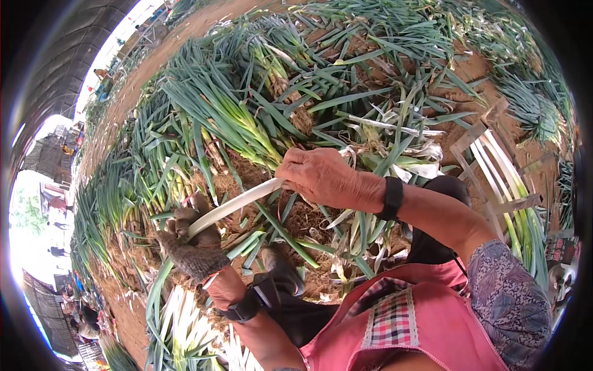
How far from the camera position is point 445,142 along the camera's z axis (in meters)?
0.63

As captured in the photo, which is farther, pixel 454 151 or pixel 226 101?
pixel 226 101

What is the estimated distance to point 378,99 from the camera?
0.77 m

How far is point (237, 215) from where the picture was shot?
0.83m

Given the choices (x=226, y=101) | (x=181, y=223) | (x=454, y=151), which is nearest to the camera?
(x=181, y=223)

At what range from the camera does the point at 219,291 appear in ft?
0.76

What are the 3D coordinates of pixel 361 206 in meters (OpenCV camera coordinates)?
(0.081, 0.017, 0.234)

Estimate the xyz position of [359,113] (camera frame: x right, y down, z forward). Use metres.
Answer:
(0.261, -0.340, 0.730)

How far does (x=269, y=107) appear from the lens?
2.363ft

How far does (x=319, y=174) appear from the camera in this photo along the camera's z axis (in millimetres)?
234

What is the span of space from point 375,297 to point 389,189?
9.76 inches

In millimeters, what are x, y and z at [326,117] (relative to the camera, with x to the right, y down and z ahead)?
(124, -333, 784)

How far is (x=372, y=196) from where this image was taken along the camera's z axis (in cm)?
23.4

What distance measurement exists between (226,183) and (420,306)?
0.82 m

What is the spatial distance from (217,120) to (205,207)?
604mm

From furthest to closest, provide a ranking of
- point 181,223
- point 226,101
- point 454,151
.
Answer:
point 226,101 > point 454,151 > point 181,223

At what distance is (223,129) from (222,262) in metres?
0.67

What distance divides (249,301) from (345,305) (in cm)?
22.6

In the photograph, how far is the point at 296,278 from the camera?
25.97 inches

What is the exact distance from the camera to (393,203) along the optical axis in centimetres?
22.7

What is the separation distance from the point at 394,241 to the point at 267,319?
552 mm

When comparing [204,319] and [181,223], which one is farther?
[204,319]

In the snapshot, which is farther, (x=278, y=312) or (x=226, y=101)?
(x=226, y=101)
